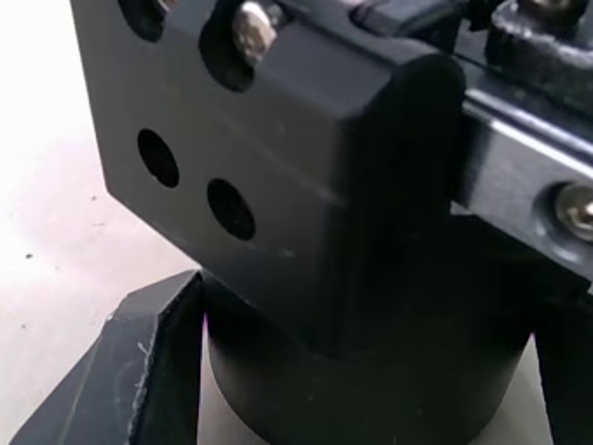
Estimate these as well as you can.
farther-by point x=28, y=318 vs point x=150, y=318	4.1 cm
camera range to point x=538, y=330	8.8 cm
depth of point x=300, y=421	8.6 cm
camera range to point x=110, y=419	6.2 cm
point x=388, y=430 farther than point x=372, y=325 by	2.1 cm
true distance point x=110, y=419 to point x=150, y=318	1.5 cm
